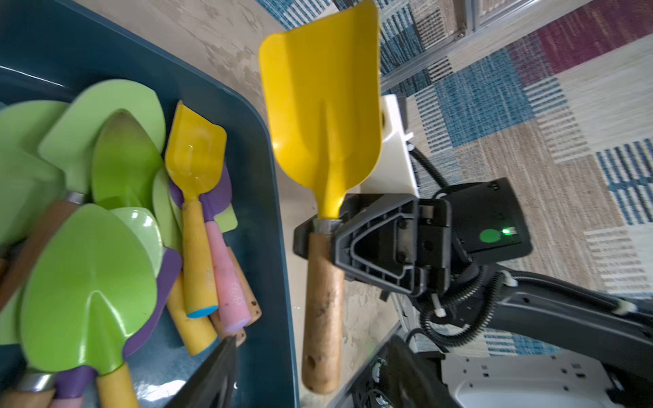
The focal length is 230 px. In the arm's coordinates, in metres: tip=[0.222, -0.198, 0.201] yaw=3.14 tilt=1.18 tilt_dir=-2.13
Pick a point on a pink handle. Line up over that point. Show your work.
Pink handle: pixel (234, 312)
Going straight down, the gripper lands at: (154, 319)
Error right in the picture ≈ 0.048 m
Error up in the picture ≈ 0.005 m
Picture right, in the arm's axes = (cos(yaw), sin(yaw)) = (cos(3.14), sin(3.14)) = (-1.000, 0.002)
Picture up, in the arm's axes = (-sin(yaw), cos(yaw)) = (-0.002, -1.000)
Move = error right * picture right + error up * picture up = 0.048 * (-1.000, 0.002) + 0.005 * (-0.002, -1.000) = (-0.048, -0.005) m
New position = tip + move = (0.222, -0.198) + (-0.048, -0.005) = (0.174, -0.203) m
Length of the move = sqrt((-0.048)^2 + (-0.005)^2) = 0.048 m
Lined up before the move (within 0.02 m)? 0.048 >= 0.02, so no
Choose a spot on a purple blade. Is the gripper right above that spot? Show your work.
Purple blade: pixel (171, 267)
Going straight down, the gripper lands at: (154, 319)
Error right in the picture ≈ 0.001 m
Error up in the picture ≈ 0.040 m
Picture right, in the arm's axes = (cos(yaw), sin(yaw)) = (cos(3.14), sin(3.14)) = (-1.000, 0.002)
Picture up, in the arm's axes = (-sin(yaw), cos(yaw)) = (-0.002, -1.000)
Move = error right * picture right + error up * picture up = 0.001 * (-1.000, 0.002) + 0.040 * (-0.002, -1.000) = (-0.001, -0.040) m
New position = tip + move = (0.222, -0.198) + (-0.001, -0.040) = (0.221, -0.238) m
Length of the move = sqrt((-0.001)^2 + (-0.040)^2) = 0.040 m
Lined up (within 0.02 m)? 0.040 >= 0.02, so no
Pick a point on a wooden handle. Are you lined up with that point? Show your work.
Wooden handle: pixel (325, 286)
Going straight down, the gripper lands at: (154, 319)
Error right in the picture ≈ 0.023 m
Error up in the picture ≈ 0.017 m
Picture right, in the arm's axes = (cos(yaw), sin(yaw)) = (cos(3.14), sin(3.14)) = (-1.000, 0.002)
Picture up, in the arm's axes = (-sin(yaw), cos(yaw)) = (-0.002, -1.000)
Move = error right * picture right + error up * picture up = 0.023 * (-1.000, 0.002) + 0.017 * (-0.002, -1.000) = (-0.023, -0.017) m
New position = tip + move = (0.222, -0.198) + (-0.023, -0.017) = (0.199, -0.215) m
Length of the move = sqrt((-0.023)^2 + (-0.017)^2) = 0.029 m
Lined up (within 0.02 m)? 0.029 >= 0.02, so no
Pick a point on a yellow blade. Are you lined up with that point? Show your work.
Yellow blade: pixel (320, 68)
Going straight down, the gripper lands at: (154, 319)
Error right in the picture ≈ -0.010 m (measured parallel to the ground, though from here the point appears right of the landing spot)
Error up in the picture ≈ 0.127 m
Picture right, in the arm's axes = (cos(yaw), sin(yaw)) = (cos(3.14), sin(3.14)) = (-1.000, 0.002)
Picture up, in the arm's axes = (-sin(yaw), cos(yaw)) = (-0.002, -1.000)
Move = error right * picture right + error up * picture up = -0.010 * (-1.000, 0.002) + 0.127 * (-0.002, -1.000) = (0.010, -0.127) m
New position = tip + move = (0.222, -0.198) + (0.010, -0.127) = (0.232, -0.325) m
Length of the move = sqrt(0.010^2 + (-0.127)^2) = 0.127 m
Lined up (within 0.02 m)? 0.127 >= 0.02, so no
